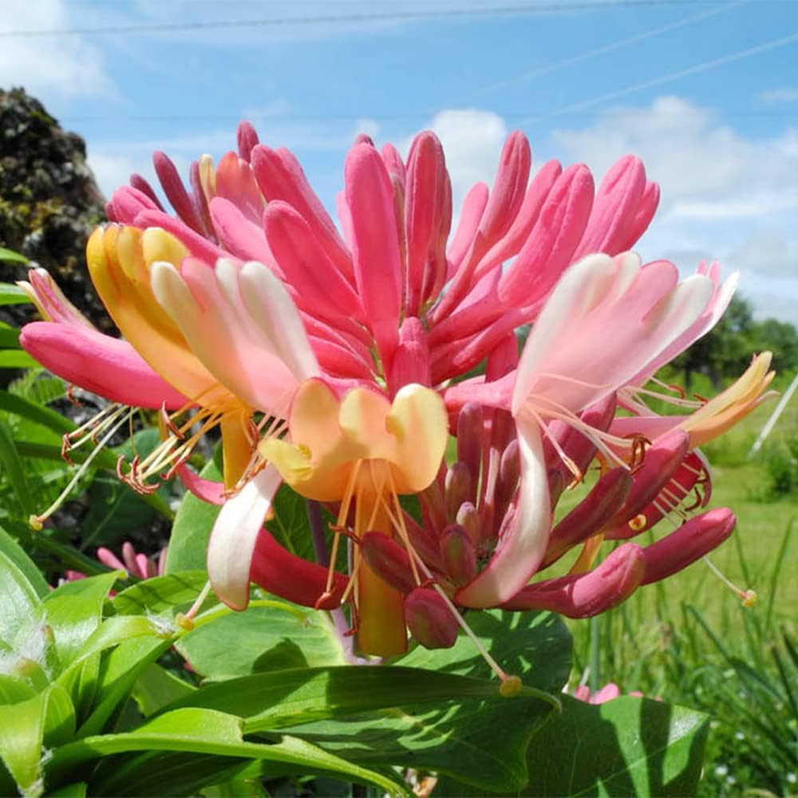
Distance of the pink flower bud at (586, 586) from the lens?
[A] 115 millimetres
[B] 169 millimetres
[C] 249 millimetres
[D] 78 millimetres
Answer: B
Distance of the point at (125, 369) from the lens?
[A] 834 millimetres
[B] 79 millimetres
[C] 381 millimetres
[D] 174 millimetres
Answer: D
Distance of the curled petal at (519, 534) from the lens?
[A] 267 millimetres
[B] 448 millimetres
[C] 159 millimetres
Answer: C
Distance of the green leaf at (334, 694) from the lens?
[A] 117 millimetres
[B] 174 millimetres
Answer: B
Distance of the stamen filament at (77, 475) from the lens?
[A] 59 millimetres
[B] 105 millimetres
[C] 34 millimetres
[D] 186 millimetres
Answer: D
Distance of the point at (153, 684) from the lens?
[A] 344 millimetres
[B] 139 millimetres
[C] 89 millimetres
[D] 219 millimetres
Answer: D
